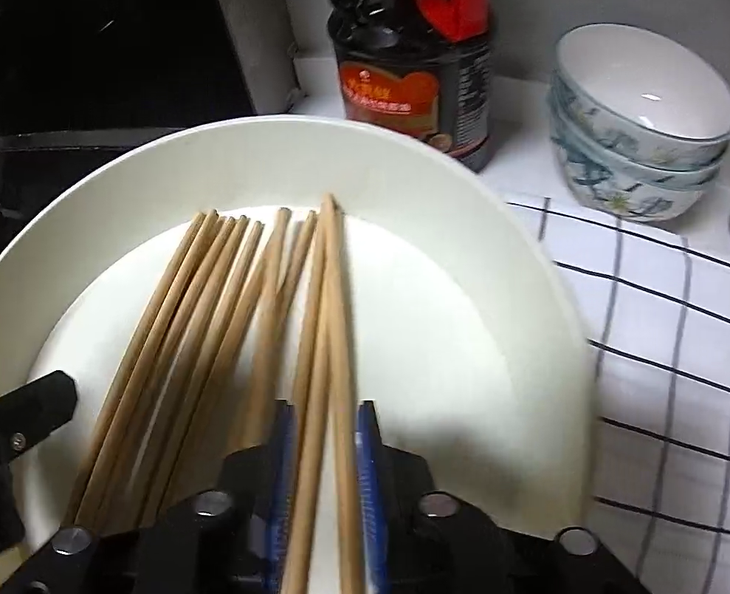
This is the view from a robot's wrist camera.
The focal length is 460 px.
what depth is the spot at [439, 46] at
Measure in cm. Somewhere near 21.2 centimeters.
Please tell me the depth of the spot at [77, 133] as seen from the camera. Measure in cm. Depth: 39.2 centimeters.
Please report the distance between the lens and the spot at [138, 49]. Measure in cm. Estimated at 28.4 centimeters.
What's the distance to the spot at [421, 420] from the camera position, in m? It's about 0.184 meters away.
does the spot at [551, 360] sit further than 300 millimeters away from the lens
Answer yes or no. no
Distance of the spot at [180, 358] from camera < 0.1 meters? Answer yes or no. no
